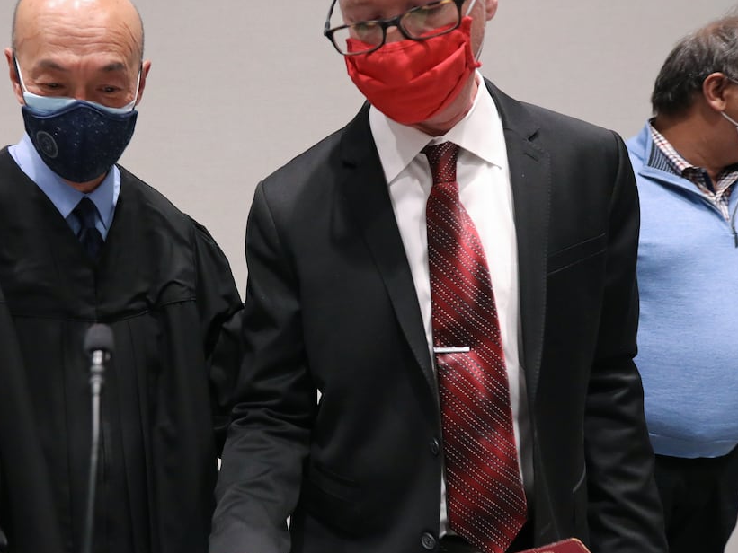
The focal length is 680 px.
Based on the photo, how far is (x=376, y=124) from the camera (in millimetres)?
1117

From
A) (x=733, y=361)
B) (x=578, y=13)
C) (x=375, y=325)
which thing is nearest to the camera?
(x=375, y=325)

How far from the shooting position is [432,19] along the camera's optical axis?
38.2 inches

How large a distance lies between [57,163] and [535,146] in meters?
0.78

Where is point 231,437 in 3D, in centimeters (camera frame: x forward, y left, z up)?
(110, 23, -27)

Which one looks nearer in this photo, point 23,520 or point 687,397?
point 23,520

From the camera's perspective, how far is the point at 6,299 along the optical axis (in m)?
1.10

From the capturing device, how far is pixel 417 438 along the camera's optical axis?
106cm

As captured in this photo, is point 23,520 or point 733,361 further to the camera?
point 733,361

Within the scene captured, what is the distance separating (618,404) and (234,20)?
1665 millimetres

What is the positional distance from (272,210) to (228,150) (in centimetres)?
124

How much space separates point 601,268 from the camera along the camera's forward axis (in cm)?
113

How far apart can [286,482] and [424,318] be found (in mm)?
335

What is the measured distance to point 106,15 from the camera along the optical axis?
43.0 inches

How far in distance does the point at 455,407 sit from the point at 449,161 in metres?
0.38

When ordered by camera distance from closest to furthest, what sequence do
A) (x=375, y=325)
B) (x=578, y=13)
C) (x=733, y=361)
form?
1. (x=375, y=325)
2. (x=733, y=361)
3. (x=578, y=13)

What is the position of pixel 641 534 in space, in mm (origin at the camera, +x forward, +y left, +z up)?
(1195, -437, -427)

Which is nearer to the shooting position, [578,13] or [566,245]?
[566,245]

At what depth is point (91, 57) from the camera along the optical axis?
1075 mm

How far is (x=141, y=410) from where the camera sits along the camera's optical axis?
1194 mm

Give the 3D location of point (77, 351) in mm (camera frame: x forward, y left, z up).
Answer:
(1146, 521, -134)

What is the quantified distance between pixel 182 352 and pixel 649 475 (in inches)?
32.5

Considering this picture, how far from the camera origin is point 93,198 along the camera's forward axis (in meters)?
1.18
